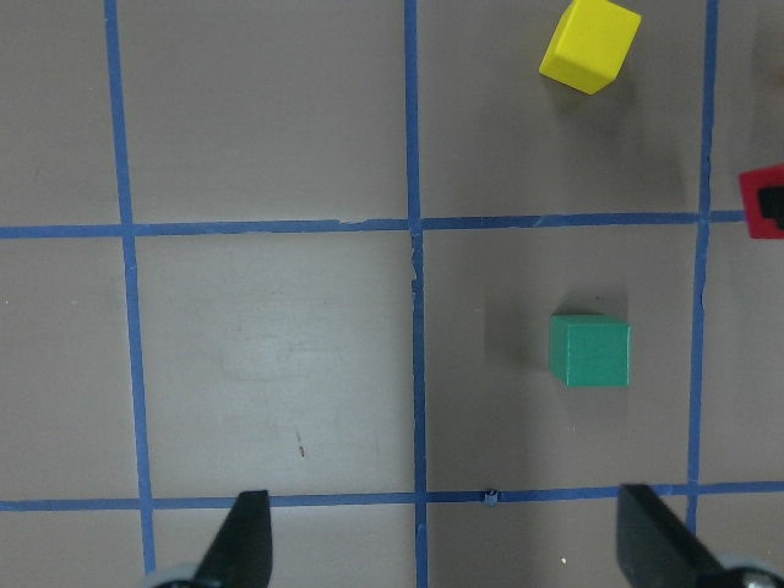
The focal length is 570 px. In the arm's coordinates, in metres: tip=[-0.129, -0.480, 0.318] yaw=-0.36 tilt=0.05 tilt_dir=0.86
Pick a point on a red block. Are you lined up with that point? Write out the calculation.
Red block: pixel (763, 205)
Spot straight below the gripper: (406, 339)
Gap right in the picture: about 0.246 m
Gap up in the picture: about 0.101 m
Picture right, in the arm's axes = (cos(yaw), sin(yaw)) = (cos(-0.36), sin(-0.36)) = (0.936, -0.352)
Picture up, in the arm's axes = (-sin(yaw), cos(yaw)) = (0.352, 0.936)
Move = gap right * picture right + gap up * picture up = 0.246 * (0.936, -0.352) + 0.101 * (0.352, 0.936) = (0.266, 0.008) m
New position = tip + move = (-0.129, -0.480) + (0.266, 0.008) = (0.137, -0.472) m
Distance to move = sqrt(0.266^2 + 0.008^2) = 0.266 m
Lined up (within 0.02 m)? 0.266 >= 0.02, so no
